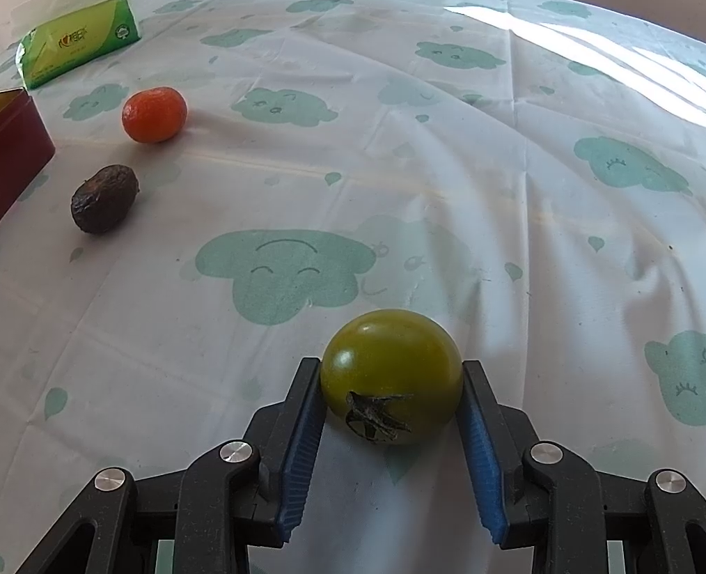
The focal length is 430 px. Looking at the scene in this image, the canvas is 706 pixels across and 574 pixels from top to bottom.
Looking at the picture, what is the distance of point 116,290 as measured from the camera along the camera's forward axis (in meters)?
0.16

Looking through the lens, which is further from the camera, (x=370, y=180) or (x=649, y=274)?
(x=370, y=180)

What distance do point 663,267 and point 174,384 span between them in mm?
196

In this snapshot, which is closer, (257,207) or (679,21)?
(257,207)

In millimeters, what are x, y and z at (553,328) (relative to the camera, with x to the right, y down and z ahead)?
(69, 15, 136)

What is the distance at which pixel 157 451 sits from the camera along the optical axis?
0.12 m

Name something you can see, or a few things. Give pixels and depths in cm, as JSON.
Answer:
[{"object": "cloud-printed desk", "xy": [595, 178], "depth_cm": 18.1}, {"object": "dark wrinkled fruit", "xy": [104, 198], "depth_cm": 16.2}, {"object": "small orange tangerine", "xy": [154, 115], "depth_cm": 19.9}, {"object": "round green tomato", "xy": [390, 375], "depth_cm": 10.1}]

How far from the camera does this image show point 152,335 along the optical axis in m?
0.14

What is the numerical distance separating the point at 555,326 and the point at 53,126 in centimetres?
34.9

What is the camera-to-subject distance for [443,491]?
0.355ft

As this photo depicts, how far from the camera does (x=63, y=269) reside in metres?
0.17

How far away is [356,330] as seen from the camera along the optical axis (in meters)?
0.11

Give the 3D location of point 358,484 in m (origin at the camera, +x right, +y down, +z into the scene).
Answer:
(0.001, 0.056, 0.112)

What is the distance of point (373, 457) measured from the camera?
11.6cm

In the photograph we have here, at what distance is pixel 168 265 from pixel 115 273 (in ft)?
0.09

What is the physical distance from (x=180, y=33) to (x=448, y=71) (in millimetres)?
265

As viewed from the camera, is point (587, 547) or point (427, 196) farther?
point (427, 196)

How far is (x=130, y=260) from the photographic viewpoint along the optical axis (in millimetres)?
167
